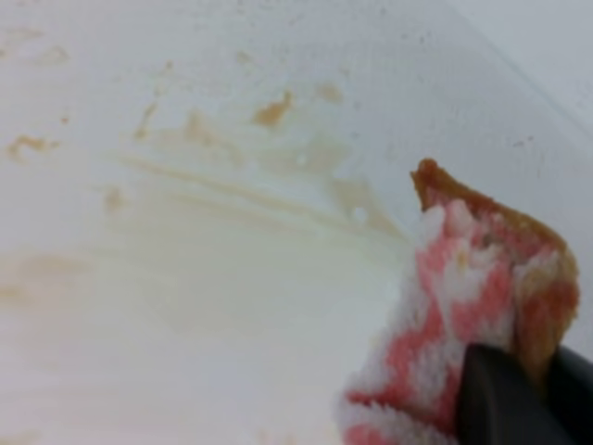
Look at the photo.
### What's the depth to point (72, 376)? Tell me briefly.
About 26.1 cm.

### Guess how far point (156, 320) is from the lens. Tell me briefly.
About 27.9 cm from the camera.

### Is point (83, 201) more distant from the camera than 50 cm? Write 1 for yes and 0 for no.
0

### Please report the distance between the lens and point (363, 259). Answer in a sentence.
The depth is 31.9 cm.

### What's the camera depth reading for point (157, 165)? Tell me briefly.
31.0 cm or so.

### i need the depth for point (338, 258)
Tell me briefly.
Close to 31.5 cm.

